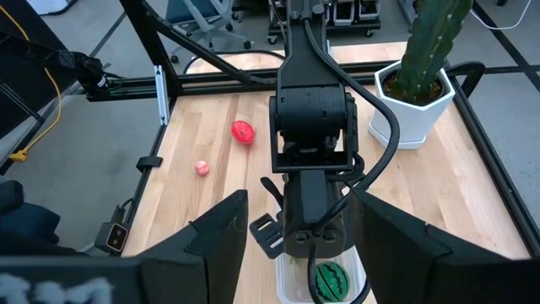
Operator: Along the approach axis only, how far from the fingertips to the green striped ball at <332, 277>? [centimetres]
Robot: It's 22.7 centimetres.
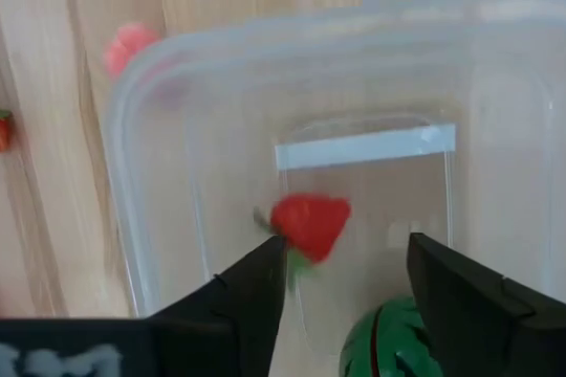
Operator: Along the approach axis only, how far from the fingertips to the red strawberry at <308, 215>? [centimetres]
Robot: It's 4.7 centimetres.
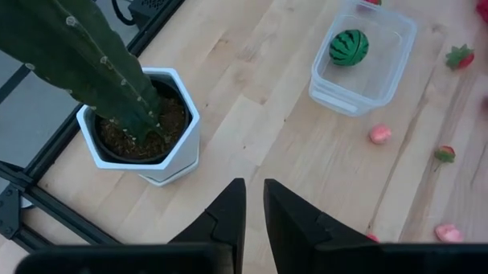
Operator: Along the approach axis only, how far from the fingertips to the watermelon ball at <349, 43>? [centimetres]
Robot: It's 37.8 centimetres.
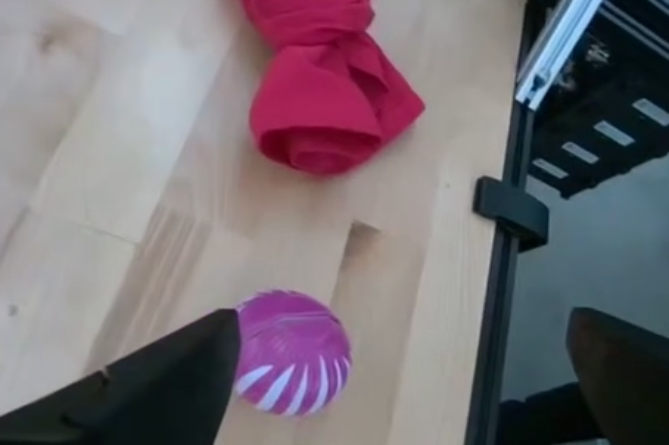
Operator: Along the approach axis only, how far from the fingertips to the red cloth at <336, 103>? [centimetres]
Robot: It's 13.2 centimetres.
